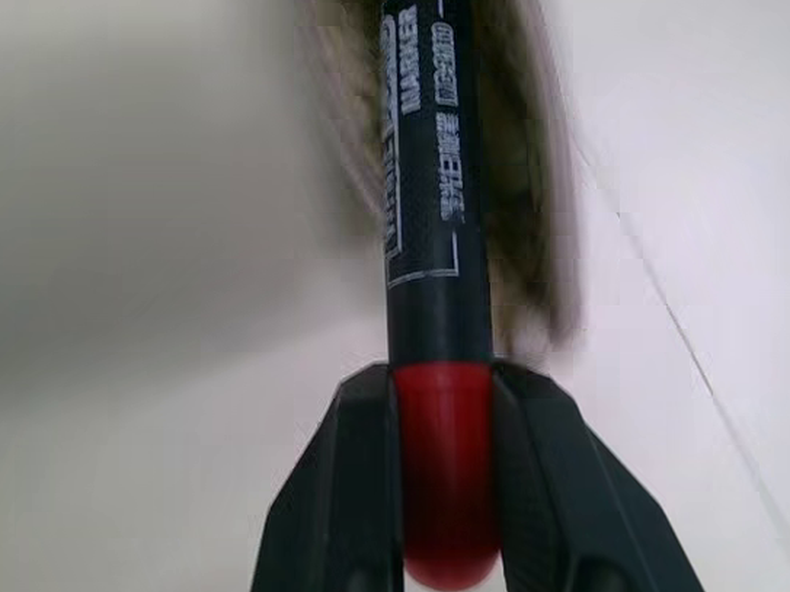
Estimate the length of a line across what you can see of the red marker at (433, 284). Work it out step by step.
Actual size ≈ 1.8 cm
Opposite edges: (385, 287), (490, 282)
Size in pixels = √((490 - 385)² + (287 - 282)²) = 105 px
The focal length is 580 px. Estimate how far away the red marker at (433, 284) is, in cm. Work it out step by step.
Depth = focal length · actual size / size in pixels = 580 · 1.8 / 105 = 9.9 cm
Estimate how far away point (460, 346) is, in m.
0.09
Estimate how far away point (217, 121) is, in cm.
15.6
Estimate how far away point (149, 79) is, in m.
0.15
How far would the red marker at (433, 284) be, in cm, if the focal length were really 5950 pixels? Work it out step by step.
Depth = focal length · actual size / size in pixels = 5950 · 1.8 / 105 = 102.0 cm
